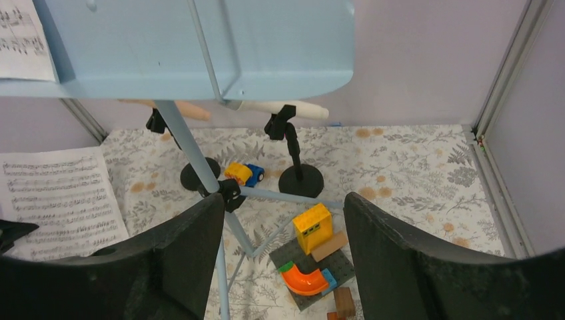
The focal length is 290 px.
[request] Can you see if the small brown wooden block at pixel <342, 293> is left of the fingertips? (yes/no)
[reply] no
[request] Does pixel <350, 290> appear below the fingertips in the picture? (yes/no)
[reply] Yes.
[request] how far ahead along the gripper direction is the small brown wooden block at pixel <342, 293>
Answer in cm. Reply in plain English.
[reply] The small brown wooden block at pixel <342, 293>: 6.7 cm.
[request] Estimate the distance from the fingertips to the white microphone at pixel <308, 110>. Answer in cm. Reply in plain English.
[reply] 42.3 cm from the fingertips.
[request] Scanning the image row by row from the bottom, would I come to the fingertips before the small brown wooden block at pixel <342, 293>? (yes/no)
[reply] No.
